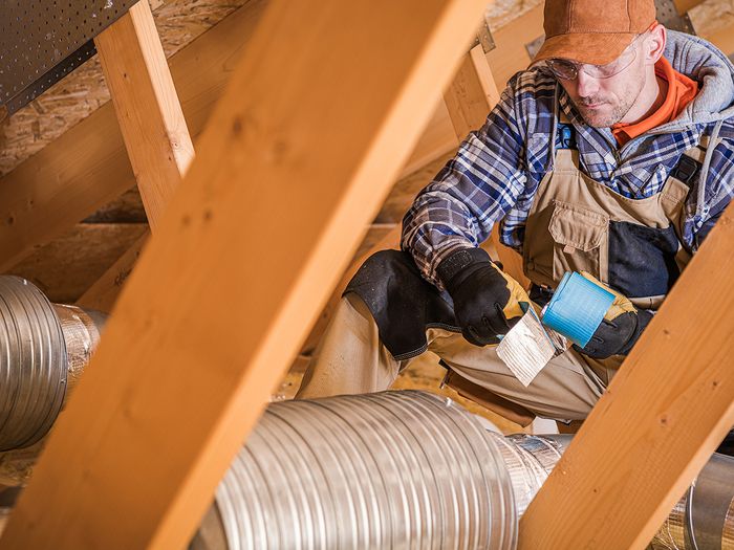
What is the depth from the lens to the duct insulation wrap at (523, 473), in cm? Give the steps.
Edges: (520, 434), (520, 517)
Actual span across the view ≈ 13.2 cm
Apparent span = 517 - 434 = 83 px
Focal length ≈ 880 px
Distance from the camera = focal length * actual span / apparent span = 880 * 13.2 / 83 = 140.0 cm
